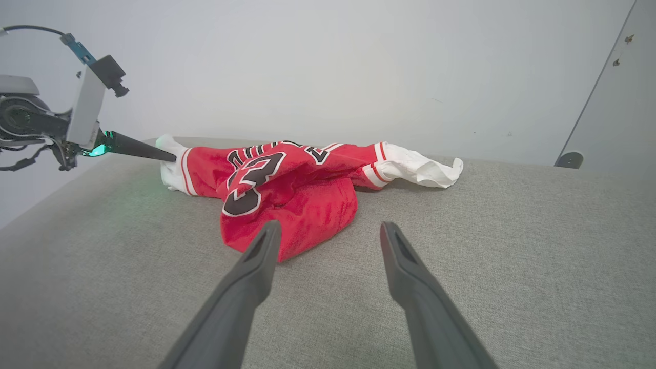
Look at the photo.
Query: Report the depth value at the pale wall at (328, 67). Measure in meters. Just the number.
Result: 0.532
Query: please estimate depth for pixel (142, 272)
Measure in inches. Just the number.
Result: 10.8
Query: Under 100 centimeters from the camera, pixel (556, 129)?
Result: Yes.
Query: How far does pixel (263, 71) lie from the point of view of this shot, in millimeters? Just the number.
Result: 575
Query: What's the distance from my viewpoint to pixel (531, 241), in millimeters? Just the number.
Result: 244
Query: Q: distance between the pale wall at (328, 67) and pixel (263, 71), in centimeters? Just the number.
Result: 15.4
